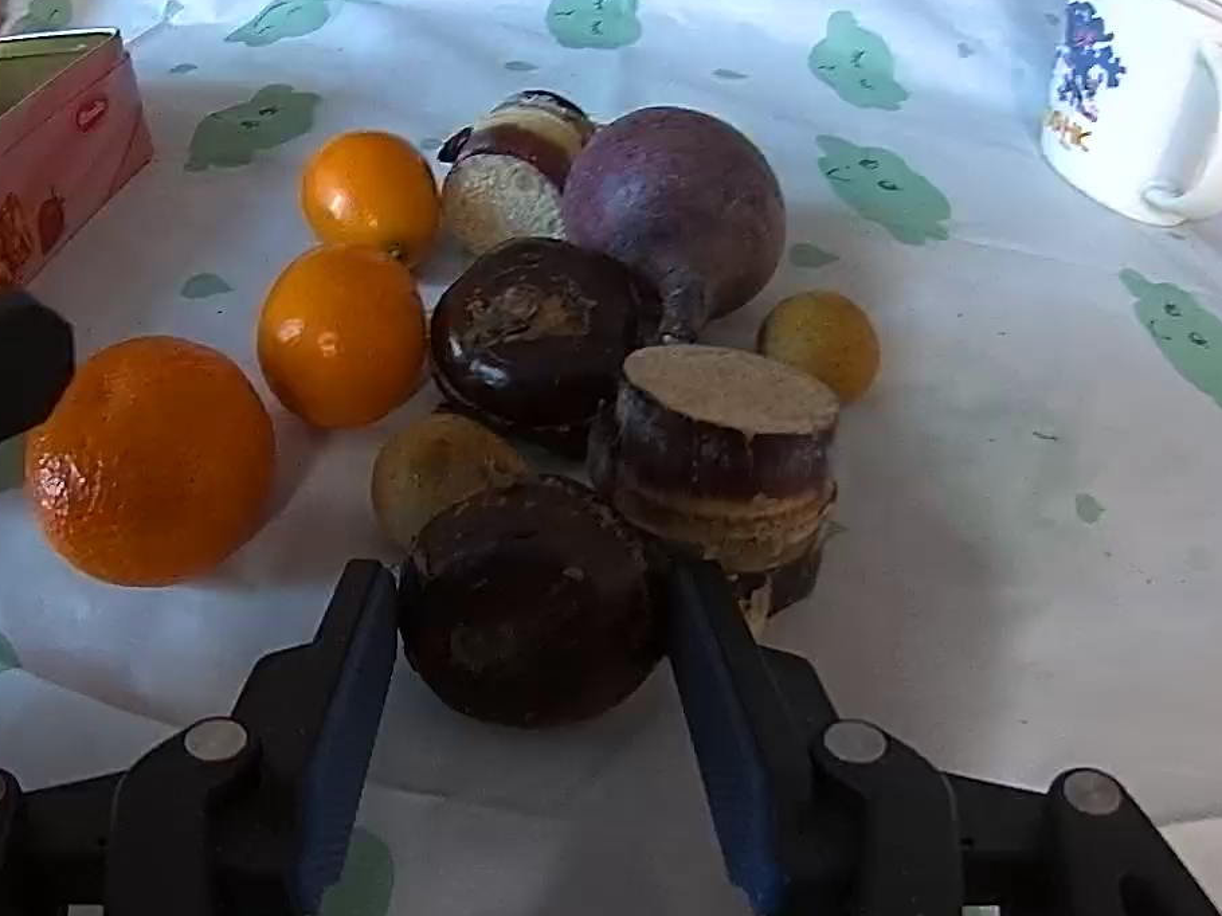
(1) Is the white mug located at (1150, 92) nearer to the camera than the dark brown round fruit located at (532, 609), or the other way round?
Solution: the dark brown round fruit
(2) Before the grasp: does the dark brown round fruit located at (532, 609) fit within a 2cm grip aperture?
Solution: no
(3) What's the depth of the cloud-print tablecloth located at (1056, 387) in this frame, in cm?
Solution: 18.1cm
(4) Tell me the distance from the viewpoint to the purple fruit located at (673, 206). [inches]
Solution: 6.6in
